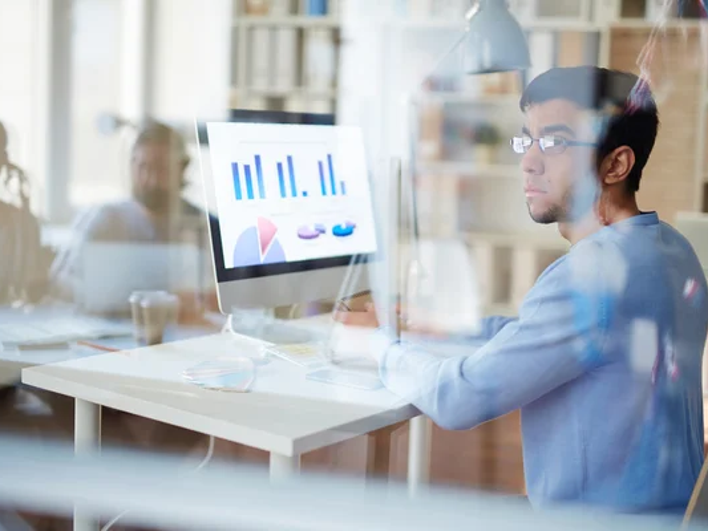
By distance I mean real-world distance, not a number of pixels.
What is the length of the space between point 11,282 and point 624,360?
68.6 inches

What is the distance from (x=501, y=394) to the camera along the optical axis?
4.09 ft

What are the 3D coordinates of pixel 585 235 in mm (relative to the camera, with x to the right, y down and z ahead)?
(344, -44, 1353)

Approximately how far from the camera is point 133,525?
1475 mm

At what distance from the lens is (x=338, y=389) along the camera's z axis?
1.39m

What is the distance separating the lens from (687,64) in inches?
77.0

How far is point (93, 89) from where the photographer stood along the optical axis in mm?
3210

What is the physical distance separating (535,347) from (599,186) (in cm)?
30

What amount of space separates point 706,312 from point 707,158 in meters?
0.86

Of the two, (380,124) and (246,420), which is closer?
(246,420)

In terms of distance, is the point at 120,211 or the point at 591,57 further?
the point at 120,211

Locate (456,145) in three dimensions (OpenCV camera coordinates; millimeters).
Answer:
(352, -414, 3122)

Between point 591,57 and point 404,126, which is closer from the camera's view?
point 591,57

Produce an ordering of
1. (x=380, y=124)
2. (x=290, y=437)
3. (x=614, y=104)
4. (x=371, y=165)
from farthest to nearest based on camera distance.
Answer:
(x=380, y=124), (x=371, y=165), (x=614, y=104), (x=290, y=437)

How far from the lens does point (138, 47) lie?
3306 mm

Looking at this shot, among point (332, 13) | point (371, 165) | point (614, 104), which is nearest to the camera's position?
point (614, 104)

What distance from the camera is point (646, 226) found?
1.32m

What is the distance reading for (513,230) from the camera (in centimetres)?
298

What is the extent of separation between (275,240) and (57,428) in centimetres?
55

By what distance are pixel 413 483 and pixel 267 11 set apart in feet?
7.04

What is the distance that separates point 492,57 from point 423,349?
2.60ft

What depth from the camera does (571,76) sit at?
1512 mm

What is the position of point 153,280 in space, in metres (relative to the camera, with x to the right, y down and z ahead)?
(-0.59, 0.04, 2.64)
